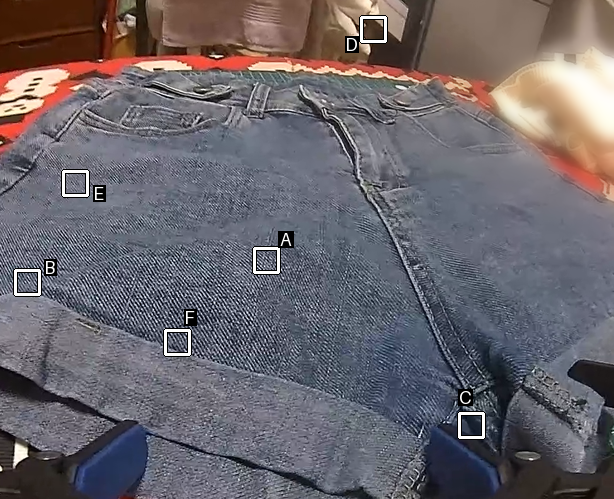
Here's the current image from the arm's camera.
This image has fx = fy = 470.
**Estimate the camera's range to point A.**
About 21.2 centimetres.

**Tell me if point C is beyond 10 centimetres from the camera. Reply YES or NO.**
YES.

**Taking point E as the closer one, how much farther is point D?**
About 132.8 centimetres.

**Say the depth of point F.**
About 16.9 centimetres.

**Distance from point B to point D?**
About 165.9 centimetres.

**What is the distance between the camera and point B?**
About 18.7 centimetres.

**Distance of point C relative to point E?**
About 24.2 centimetres.

